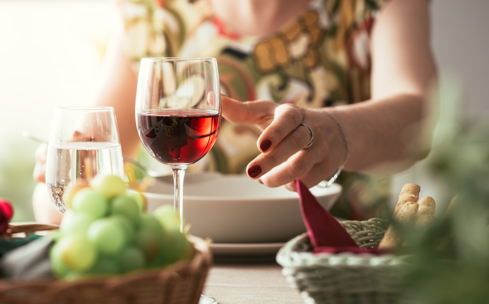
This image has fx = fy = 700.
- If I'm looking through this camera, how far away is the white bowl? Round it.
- approx. 72 cm
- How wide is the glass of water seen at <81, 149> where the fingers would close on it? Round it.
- approx. 8 cm
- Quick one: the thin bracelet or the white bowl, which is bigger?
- the white bowl
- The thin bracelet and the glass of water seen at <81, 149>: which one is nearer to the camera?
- the glass of water
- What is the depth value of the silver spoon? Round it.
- approx. 89 cm
